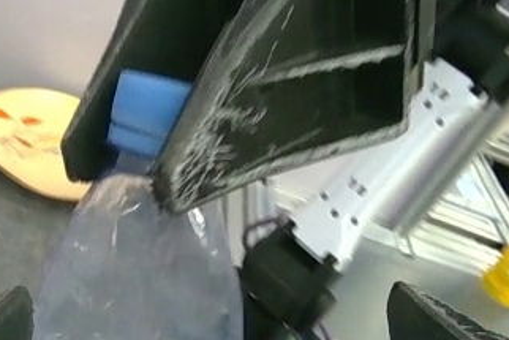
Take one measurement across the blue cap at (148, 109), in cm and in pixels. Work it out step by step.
True size ≈ 2.1 cm
Endpoints: (138, 156), (156, 74)
Size in pixels = √((156 - 138)² + (156 - 74)²) = 84 px
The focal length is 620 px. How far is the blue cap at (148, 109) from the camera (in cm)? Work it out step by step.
Depth = focal length × true size / size in pixels = 620 × 2.1 / 84 = 15.5 cm
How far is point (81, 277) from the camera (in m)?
0.15
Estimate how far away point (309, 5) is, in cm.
16.0
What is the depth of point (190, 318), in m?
0.16
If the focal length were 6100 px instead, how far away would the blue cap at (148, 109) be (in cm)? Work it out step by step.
Depth = focal length × true size / size in pixels = 6100 × 2.1 / 84 = 152.5 cm
